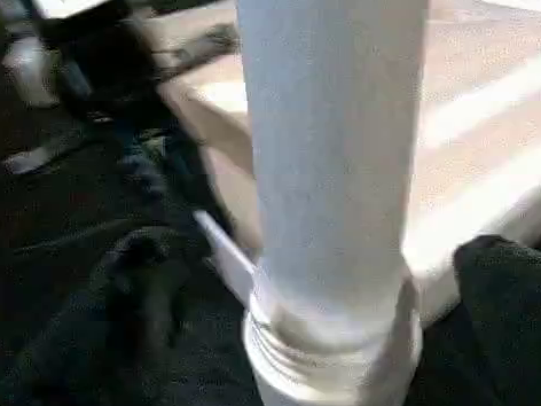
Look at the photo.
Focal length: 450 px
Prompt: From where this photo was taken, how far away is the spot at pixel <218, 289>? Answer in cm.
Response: 22.8

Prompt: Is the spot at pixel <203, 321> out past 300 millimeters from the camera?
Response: No

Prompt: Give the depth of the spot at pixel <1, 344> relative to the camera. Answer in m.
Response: 0.218

